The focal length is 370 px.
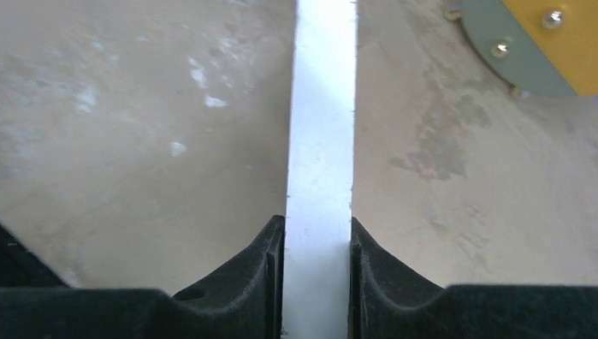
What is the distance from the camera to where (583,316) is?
31 mm

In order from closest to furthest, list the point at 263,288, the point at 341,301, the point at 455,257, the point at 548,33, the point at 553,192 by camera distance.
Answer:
the point at 263,288, the point at 341,301, the point at 548,33, the point at 455,257, the point at 553,192

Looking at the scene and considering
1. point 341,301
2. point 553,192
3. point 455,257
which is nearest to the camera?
point 341,301

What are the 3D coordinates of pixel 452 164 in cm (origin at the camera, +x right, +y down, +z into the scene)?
(21.3, -0.6, 50.5)

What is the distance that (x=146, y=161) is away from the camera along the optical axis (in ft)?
1.402

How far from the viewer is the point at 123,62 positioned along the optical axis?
1.431ft

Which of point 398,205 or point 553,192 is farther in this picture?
point 553,192

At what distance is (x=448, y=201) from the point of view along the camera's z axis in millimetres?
497

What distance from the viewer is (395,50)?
0.509 meters

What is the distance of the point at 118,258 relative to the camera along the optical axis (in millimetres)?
408

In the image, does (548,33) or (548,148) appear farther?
(548,148)

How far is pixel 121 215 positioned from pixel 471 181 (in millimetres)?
449

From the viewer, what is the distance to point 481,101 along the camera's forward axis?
527 mm

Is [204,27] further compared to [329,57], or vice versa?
[204,27]

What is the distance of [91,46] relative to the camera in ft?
1.415

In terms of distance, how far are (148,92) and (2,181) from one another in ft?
0.570

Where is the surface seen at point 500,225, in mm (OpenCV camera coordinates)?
(287, 80, 508)

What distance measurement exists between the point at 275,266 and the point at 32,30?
1.510ft

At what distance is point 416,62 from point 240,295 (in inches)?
19.95

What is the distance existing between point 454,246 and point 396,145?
15.9cm

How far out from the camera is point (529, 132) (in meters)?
0.538

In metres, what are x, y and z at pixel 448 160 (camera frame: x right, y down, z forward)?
(0.208, -0.012, 0.504)

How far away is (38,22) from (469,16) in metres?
0.518
